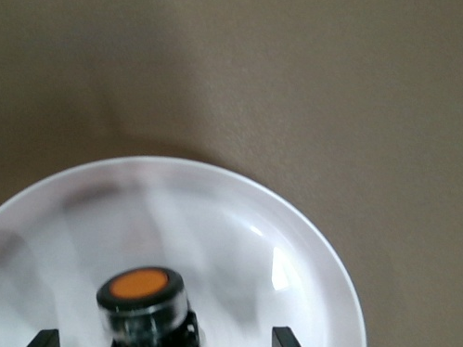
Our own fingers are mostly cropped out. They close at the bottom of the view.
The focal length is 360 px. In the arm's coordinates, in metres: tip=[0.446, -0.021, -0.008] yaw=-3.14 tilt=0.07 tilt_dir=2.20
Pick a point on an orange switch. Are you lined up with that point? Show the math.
Orange switch: pixel (147, 327)
Where the gripper would land: (165, 334)
Error right in the picture ~ -0.006 m
Error up in the picture ~ 0.022 m
Picture right, in the arm's axes = (cos(yaw), sin(yaw)) = (cos(-3.14), sin(-3.14)) = (-1.000, -0.002)
Picture up, in the arm's axes = (-sin(yaw), cos(yaw)) = (0.002, -1.000)
Move = error right * picture right + error up * picture up = -0.006 * (-1.000, -0.002) + 0.022 * (0.002, -1.000) = (0.006, -0.022) m
New position = tip + move = (0.446, -0.021) + (0.006, -0.022) = (0.452, -0.043) m
Length of the move = sqrt(0.006**2 + (-0.022)**2) = 0.023 m
Lined up (within 0.02 m)? 0.023 >= 0.02, so no
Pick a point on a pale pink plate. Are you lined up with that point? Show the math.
Pale pink plate: pixel (281, 229)
Where the gripper would land: (165, 334)
Error right in the picture ~ 0.049 m
Error up in the picture ~ 0.050 m
Picture right, in the arm's axes = (cos(yaw), sin(yaw)) = (cos(-3.14), sin(-3.14)) = (-1.000, -0.002)
Picture up, in the arm's axes = (-sin(yaw), cos(yaw)) = (0.002, -1.000)
Move = error right * picture right + error up * picture up = 0.049 * (-1.000, -0.002) + 0.050 * (0.002, -1.000) = (-0.049, -0.050) m
New position = tip + move = (0.446, -0.021) + (-0.049, -0.050) = (0.397, -0.071) m
Length of the move = sqrt((-0.049)**2 + (-0.050)**2) = 0.070 m
Lined up (within 0.02 m)? 0.070 >= 0.02, so no
